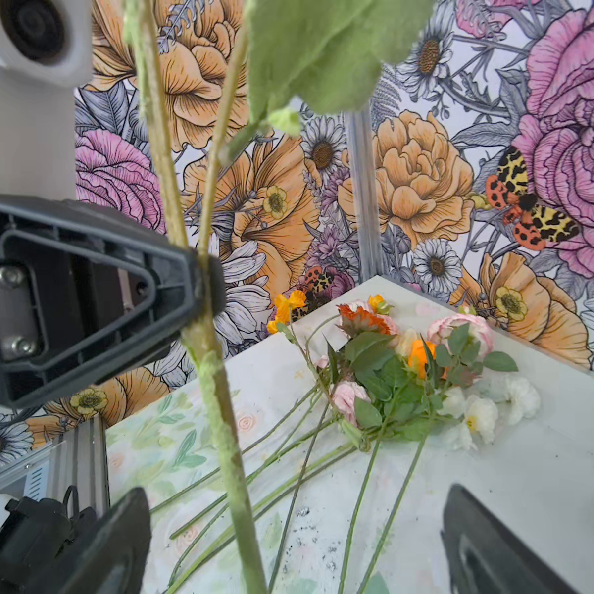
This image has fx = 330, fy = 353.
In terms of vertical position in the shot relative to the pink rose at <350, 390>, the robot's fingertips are further down.
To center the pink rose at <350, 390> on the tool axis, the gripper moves 87 mm right and 240 mm down.
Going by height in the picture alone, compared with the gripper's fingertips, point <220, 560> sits lower.
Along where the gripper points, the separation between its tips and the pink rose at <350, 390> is 344 mm.
